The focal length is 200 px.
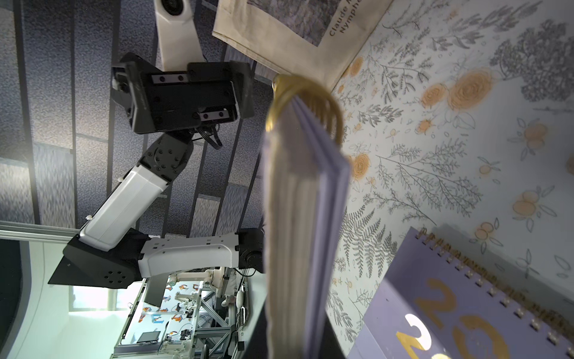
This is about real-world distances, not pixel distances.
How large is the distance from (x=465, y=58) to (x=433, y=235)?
0.631ft

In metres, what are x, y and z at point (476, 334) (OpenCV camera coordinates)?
(0.148, 0.114, 0.159)

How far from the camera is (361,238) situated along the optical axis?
32.3cm

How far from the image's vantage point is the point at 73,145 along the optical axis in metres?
0.569

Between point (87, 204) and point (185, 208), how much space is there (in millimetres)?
286

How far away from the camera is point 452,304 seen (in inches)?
6.97

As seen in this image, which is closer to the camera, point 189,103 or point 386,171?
point 189,103

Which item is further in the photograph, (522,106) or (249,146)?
(249,146)

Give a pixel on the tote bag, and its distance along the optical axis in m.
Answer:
[279, 33], 0.436 m

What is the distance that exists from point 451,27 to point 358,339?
15.58 inches

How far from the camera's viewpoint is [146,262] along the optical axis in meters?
0.396

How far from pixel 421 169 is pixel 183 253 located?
1.465 feet

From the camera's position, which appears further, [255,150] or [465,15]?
[255,150]

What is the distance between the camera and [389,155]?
1.001 ft

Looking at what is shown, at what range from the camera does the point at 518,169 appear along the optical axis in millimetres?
174

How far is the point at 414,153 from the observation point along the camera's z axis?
267 millimetres

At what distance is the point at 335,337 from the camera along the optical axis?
0.207 ft

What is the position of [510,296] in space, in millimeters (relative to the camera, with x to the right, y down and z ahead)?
(181, 88, 164)
